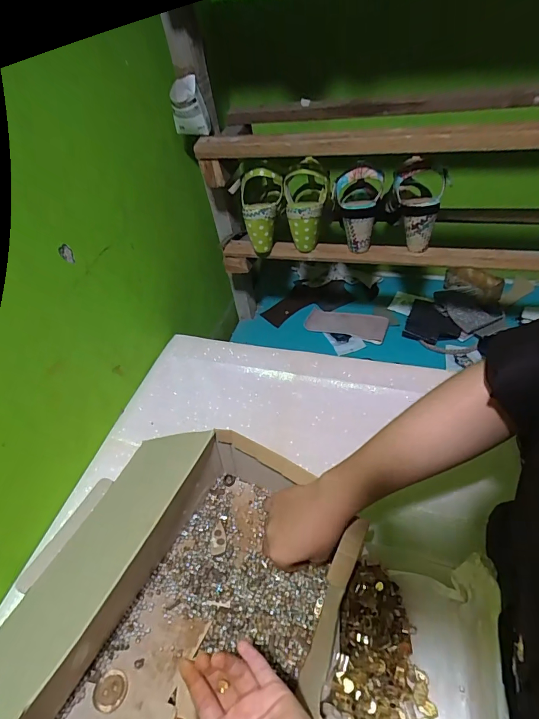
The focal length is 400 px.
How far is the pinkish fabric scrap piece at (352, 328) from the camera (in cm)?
94.9
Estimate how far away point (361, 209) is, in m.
0.65
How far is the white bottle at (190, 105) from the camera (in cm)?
65.2
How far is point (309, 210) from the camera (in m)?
0.68
